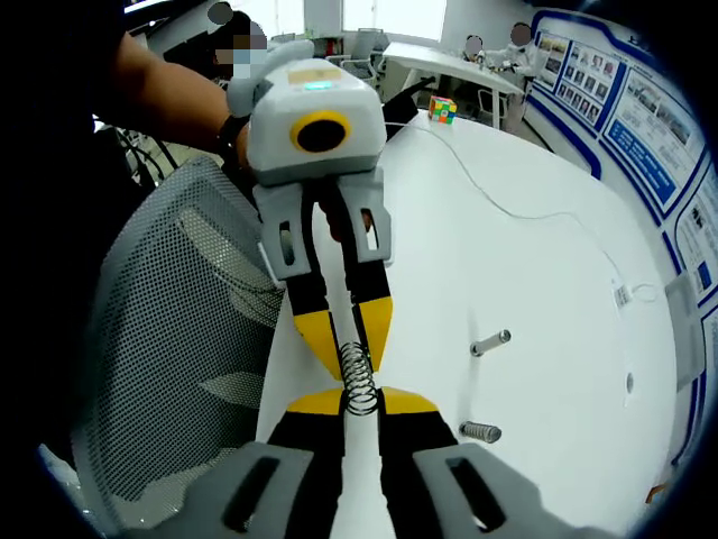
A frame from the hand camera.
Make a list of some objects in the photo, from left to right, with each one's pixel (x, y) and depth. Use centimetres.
- rubik's cube: [443, 110], 44.9 cm
- silver metal cylinder: [478, 348], 21.3 cm
- office chair: [485, 97], 142.2 cm
- silver metal cylinder: [488, 434], 13.9 cm

